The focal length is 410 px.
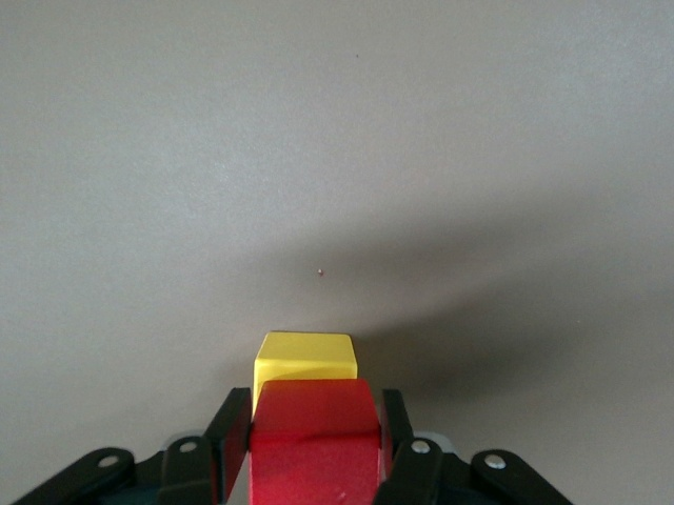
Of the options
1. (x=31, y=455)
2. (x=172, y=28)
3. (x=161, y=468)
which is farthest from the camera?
(x=31, y=455)

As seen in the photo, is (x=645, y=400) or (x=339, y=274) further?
(x=645, y=400)

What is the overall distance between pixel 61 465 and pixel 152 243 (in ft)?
0.48

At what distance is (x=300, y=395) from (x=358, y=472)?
40 mm

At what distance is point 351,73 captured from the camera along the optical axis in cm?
23.0

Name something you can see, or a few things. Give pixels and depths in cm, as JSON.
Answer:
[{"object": "yellow cube", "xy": [305, 357], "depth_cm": 20.0}, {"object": "deep red block", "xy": [314, 440], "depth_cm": 14.7}]

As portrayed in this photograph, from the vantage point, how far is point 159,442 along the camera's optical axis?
24.7 centimetres

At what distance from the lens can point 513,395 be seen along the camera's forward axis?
10.12 inches

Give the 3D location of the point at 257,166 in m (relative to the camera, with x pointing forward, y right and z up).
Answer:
(0.233, -0.047, 0.052)

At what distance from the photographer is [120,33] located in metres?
0.22

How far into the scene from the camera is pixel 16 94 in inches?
8.70

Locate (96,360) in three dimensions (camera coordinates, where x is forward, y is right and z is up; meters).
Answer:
(0.239, -0.144, -0.061)

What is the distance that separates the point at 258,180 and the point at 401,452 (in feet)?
0.55

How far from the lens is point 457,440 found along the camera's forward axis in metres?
0.26

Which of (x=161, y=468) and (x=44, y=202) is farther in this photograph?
(x=44, y=202)

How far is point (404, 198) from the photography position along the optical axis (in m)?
0.24

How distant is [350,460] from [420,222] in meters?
0.14

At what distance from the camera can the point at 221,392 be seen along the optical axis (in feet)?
0.81
